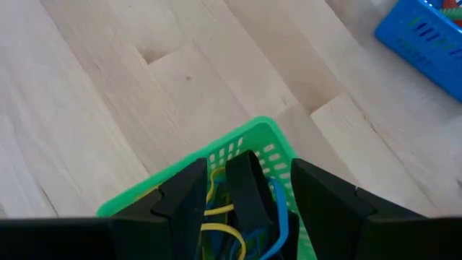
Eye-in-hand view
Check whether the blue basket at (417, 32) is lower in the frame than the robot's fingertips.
no
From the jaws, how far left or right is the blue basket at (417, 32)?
right 15.5 centimetres
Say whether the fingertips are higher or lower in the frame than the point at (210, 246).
higher
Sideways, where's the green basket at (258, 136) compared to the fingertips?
right 0.8 centimetres
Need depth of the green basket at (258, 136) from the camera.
about 15.3 centimetres
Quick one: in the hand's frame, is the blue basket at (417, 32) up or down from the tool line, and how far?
up 6.3 centimetres
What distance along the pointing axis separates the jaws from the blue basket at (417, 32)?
about 12.6 centimetres
